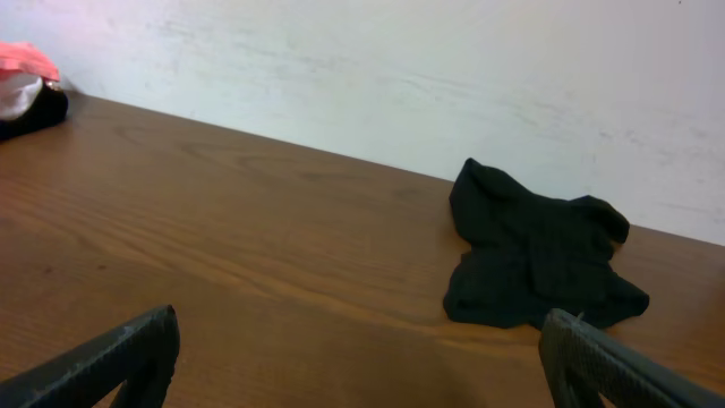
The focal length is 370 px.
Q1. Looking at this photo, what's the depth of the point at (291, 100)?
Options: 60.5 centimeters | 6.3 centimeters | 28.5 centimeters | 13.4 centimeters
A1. 60.5 centimeters

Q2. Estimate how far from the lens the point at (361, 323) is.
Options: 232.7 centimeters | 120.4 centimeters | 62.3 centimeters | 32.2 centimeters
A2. 32.2 centimeters

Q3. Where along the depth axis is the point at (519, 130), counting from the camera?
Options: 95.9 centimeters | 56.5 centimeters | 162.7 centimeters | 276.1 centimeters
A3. 56.5 centimeters

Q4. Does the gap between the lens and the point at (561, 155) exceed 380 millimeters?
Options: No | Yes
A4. Yes

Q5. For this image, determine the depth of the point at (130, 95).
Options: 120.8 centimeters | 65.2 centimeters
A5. 65.2 centimeters

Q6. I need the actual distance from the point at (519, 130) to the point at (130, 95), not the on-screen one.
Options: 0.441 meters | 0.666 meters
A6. 0.666 meters

